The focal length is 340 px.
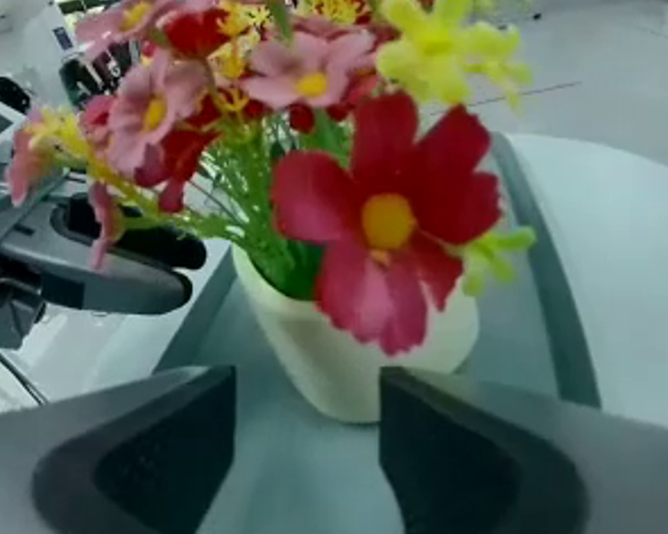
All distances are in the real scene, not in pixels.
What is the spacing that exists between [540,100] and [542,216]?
2.024m

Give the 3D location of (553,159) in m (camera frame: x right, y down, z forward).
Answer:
(0.199, -0.088, 0.273)

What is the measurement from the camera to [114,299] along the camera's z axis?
0.469 feet

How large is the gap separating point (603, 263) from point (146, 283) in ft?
0.859

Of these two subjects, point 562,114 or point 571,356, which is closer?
point 571,356

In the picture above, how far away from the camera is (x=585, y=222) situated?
22.0cm

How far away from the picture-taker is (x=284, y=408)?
0.194 metres

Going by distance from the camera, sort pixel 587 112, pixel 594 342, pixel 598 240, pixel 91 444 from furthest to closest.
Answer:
1. pixel 587 112
2. pixel 598 240
3. pixel 594 342
4. pixel 91 444

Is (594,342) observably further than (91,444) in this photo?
Yes

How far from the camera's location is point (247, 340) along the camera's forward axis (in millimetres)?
234

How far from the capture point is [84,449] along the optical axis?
0.177 ft

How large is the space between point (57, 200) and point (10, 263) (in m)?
0.044

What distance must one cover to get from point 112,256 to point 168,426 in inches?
3.90

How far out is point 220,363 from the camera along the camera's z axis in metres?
0.223

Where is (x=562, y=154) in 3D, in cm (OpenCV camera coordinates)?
(21.0, -9.3, 27.3)

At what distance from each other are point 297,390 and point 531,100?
7.118 ft

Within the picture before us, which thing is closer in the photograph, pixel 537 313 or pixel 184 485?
pixel 184 485

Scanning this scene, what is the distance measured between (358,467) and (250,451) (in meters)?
0.060

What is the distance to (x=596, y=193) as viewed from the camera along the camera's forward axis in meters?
0.233

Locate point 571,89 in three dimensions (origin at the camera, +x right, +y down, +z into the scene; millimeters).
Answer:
(1447, -980, 1665)

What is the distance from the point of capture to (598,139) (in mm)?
1329

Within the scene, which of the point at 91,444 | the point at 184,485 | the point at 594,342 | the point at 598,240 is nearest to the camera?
the point at 91,444

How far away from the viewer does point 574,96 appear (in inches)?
63.75
